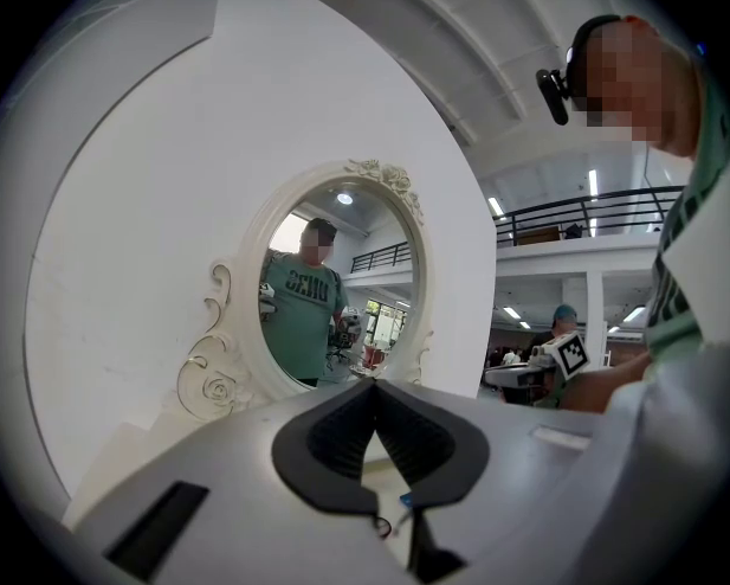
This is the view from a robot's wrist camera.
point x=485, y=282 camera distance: 93.6 cm
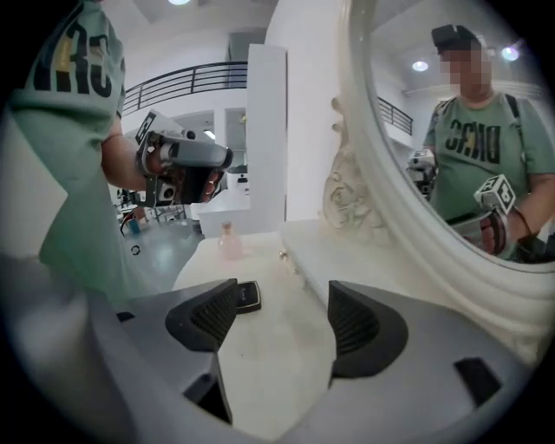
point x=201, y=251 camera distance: 40.7 cm
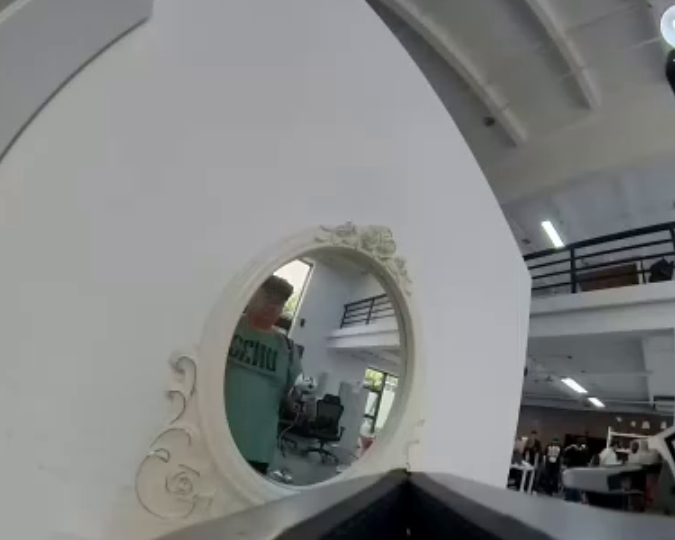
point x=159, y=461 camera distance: 38.1 cm
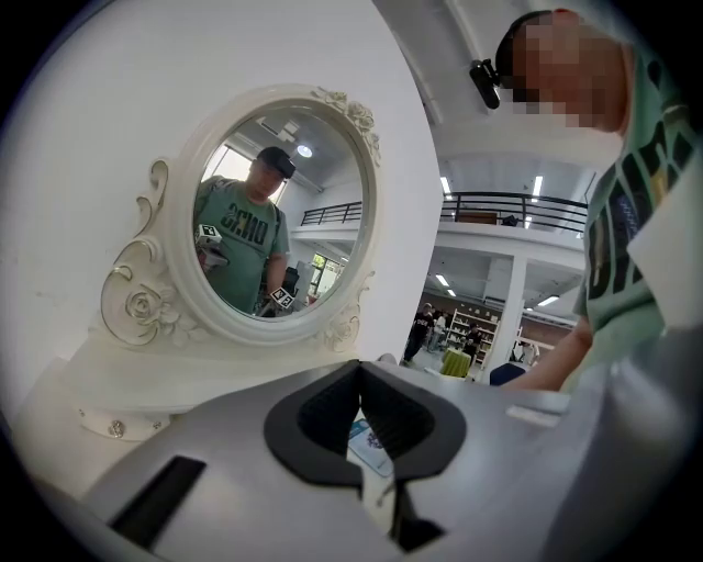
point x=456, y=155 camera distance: 327.2 cm
